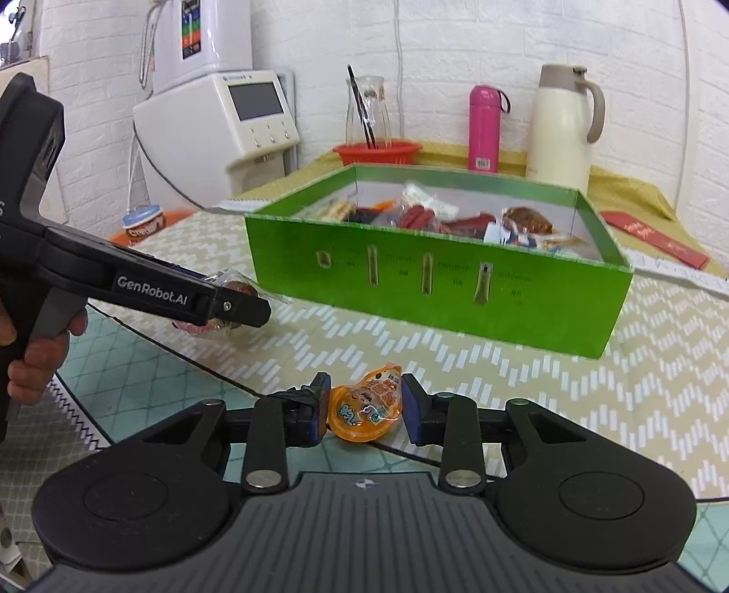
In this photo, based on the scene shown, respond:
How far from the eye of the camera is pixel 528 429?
0.236 ft

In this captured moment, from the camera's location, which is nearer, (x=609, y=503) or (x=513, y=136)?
(x=609, y=503)

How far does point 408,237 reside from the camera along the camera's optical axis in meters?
0.21

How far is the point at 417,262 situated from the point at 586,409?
14.1 cm

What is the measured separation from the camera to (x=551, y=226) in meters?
0.25

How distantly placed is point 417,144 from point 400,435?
66.0 centimetres

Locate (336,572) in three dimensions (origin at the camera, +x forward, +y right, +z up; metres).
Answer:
(0.035, -0.004, -0.038)

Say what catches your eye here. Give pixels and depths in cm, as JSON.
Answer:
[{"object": "orange jelly", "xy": [366, 407], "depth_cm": 13.6}, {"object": "table", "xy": [592, 402], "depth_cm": 16.5}]

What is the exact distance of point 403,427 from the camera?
169 mm

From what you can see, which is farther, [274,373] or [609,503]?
[274,373]

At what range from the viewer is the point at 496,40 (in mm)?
529

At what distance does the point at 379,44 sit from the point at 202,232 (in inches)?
23.39

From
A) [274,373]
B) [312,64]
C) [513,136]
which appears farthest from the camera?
[312,64]

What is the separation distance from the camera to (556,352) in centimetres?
20.4

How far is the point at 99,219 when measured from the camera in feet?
2.64

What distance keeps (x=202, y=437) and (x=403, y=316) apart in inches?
7.37

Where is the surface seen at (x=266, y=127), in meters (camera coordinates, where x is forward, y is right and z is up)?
(0.720, -0.238, 0.406)

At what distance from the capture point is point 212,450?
6.7 cm
